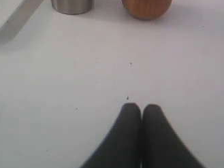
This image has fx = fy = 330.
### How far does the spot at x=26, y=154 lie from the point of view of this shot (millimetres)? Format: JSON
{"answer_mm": 308}

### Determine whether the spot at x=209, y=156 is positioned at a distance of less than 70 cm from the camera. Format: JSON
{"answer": true}

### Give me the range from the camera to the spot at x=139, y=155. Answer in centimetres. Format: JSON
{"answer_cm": 9.6}

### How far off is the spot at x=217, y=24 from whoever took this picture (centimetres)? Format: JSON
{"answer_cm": 48.3}

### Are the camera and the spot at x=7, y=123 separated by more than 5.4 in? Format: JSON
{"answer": true}

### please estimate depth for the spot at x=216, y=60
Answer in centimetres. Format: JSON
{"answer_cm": 41.7}

